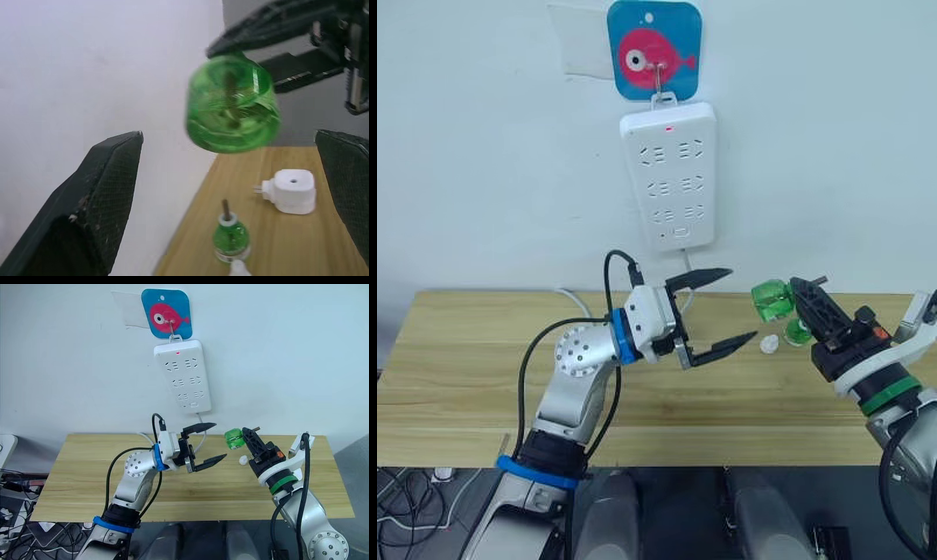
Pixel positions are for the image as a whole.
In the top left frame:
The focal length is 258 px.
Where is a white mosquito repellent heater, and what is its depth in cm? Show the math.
Location: (290, 191)
Opposite edges: (255, 192), (316, 192)
Apparent size = 316 − 255 = 61 px
True size ≈ 8.9 cm
Depth = focal length × true size ÷ apparent size = 258 × 8.9 ÷ 61 = 37.6 cm
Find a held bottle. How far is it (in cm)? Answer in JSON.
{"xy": [231, 103], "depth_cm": 11.7}
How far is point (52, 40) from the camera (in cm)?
20.2
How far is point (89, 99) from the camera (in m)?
0.232
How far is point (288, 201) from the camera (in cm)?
35.6
